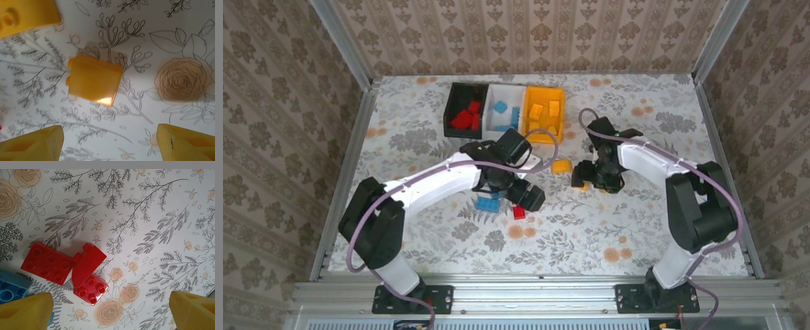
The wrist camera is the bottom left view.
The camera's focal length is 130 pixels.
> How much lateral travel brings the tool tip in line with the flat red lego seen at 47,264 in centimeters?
6.9 cm left
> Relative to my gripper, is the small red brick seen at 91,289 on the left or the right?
left
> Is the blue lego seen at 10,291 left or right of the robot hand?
left
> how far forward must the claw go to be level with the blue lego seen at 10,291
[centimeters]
3.2 cm
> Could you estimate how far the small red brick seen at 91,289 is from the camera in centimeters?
15.7 cm
